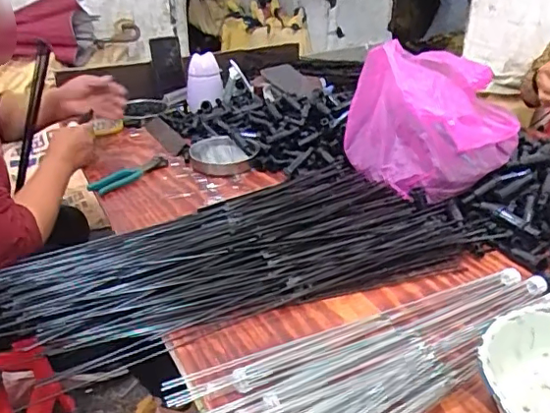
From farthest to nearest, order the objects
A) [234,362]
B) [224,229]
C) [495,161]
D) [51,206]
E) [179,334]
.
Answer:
[51,206] > [495,161] > [224,229] > [179,334] > [234,362]

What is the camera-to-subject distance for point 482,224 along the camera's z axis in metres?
0.775

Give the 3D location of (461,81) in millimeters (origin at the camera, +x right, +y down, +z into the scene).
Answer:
(298, -201, 908)

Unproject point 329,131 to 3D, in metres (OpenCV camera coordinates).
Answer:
(0.099, -0.136, 1.013)

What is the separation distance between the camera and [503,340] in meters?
0.572

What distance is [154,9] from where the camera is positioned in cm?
240.3

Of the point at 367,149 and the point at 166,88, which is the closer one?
the point at 367,149

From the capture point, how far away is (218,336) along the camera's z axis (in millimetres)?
620

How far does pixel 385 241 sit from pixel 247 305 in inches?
8.25

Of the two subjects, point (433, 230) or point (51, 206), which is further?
point (51, 206)

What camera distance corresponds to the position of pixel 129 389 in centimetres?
142.8

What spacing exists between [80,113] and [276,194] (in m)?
0.491

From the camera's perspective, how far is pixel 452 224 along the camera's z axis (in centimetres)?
77.4

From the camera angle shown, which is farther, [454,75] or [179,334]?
[454,75]

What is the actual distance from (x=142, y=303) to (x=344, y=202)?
321 mm

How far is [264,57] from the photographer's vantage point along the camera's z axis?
1403 mm

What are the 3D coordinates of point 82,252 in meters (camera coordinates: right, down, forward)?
(-0.261, 0.062, 0.732)

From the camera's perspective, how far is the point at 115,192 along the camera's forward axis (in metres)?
0.940

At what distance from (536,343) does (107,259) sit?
50.7cm

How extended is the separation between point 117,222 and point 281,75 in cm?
58.6

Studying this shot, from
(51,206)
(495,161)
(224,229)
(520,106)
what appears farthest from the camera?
(520,106)

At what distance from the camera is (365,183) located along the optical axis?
2.722 ft

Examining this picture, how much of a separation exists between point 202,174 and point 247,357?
18.62 inches
